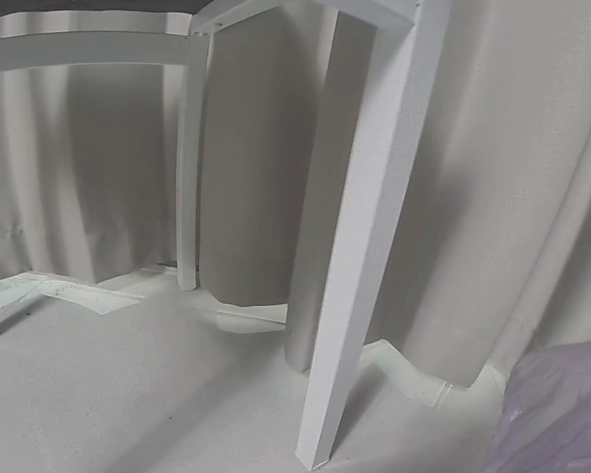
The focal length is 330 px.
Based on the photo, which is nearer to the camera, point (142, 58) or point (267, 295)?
point (142, 58)

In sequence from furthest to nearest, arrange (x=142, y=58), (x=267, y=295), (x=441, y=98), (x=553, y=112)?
1. (x=267, y=295)
2. (x=142, y=58)
3. (x=441, y=98)
4. (x=553, y=112)

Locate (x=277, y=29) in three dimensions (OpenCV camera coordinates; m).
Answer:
(-0.023, -0.232, 0.354)

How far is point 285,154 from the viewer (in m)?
0.417

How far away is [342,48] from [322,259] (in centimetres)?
19.5

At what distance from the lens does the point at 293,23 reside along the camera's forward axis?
349mm

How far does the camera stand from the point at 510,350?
395mm

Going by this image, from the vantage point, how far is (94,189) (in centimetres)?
46.4

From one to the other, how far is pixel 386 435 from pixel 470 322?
168 millimetres

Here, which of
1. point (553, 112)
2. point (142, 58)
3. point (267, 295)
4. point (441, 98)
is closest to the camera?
point (553, 112)

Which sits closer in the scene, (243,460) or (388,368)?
(243,460)

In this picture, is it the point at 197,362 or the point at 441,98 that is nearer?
the point at 441,98

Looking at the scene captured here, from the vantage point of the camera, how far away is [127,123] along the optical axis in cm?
46.9

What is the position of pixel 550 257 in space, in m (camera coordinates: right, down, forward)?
(0.319, 0.011, 0.348)

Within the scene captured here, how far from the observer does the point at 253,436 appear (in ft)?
0.999

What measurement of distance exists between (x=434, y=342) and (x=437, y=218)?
15.6 centimetres

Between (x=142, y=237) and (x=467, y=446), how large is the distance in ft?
1.876

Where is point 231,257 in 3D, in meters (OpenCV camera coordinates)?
(-0.089, 0.028, 0.464)

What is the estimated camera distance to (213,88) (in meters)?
0.426

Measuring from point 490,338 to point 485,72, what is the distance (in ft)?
0.987

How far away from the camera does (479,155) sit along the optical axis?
0.328 meters

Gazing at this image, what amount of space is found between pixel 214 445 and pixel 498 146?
42.7 centimetres

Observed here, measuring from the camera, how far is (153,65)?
462 mm
